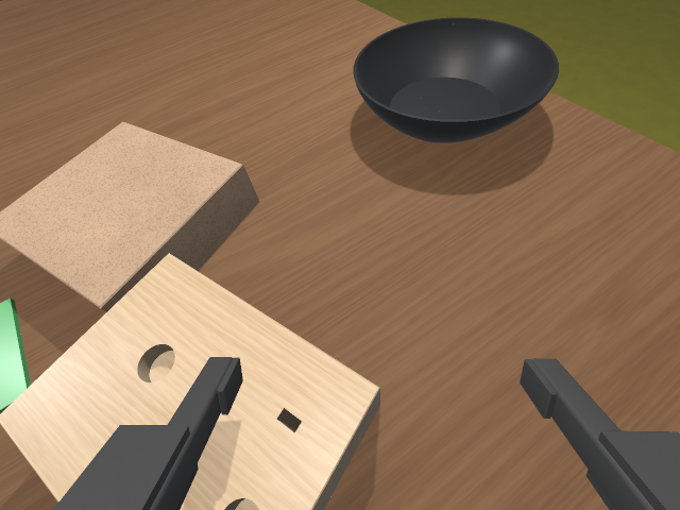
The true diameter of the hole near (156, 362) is 18 mm.
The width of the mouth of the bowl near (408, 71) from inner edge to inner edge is 150 mm.
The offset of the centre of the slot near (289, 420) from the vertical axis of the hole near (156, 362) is 70 mm.
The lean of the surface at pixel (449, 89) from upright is 90°.
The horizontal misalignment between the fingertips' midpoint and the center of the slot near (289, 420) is 40 mm.
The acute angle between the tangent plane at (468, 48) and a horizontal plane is 52°.
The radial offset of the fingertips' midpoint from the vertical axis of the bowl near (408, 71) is 250 mm.
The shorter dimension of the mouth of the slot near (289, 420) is 5 mm.
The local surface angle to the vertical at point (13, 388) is 90°.
